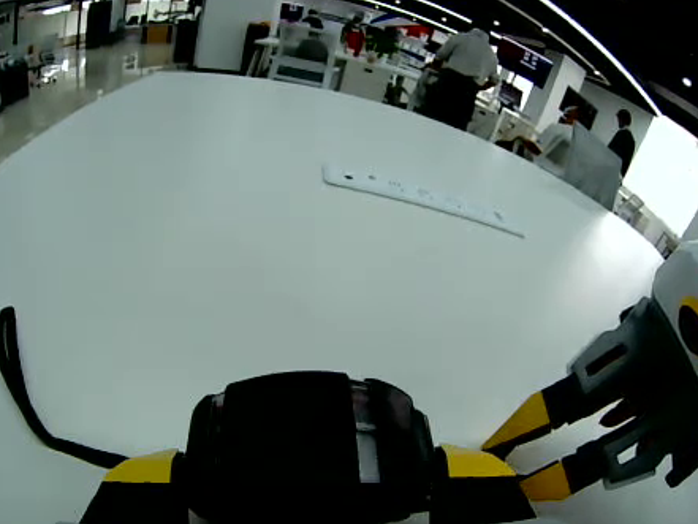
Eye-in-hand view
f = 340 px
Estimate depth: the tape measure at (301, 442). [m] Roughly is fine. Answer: 0.07 meters
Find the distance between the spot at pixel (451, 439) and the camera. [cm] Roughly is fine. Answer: 17 centimeters
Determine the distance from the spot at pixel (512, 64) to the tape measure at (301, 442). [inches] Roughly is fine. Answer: 189 inches
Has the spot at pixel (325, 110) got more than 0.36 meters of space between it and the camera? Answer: yes
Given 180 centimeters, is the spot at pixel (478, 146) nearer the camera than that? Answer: yes
